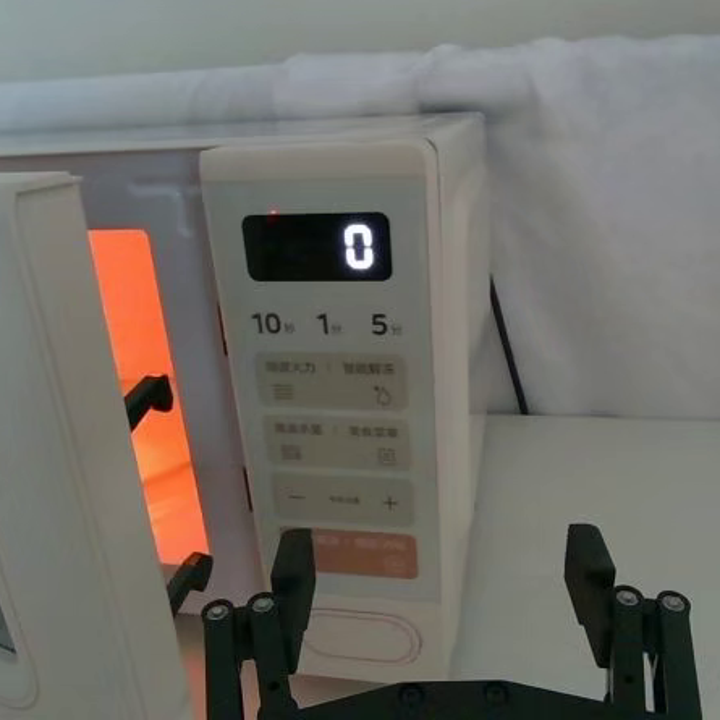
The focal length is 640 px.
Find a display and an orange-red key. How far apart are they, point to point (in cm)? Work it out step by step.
Display: pixel (316, 245), depth ~ 22.0 cm
Orange-red key: pixel (363, 555), depth ~ 26.4 cm
Difference in the image plane ~ 12.3 cm
Depth difference = 26.4 - 22.0 = 4.4 cm
Straight-line distance = sqrt(difference in the image plane**2 + depth difference**2) = sqrt(12.3**2 + 4.4**2) = 13.1 cm
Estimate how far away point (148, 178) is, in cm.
22.2
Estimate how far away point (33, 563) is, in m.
0.159
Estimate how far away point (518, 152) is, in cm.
47.2
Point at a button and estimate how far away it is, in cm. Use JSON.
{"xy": [353, 638], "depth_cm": 28.1}
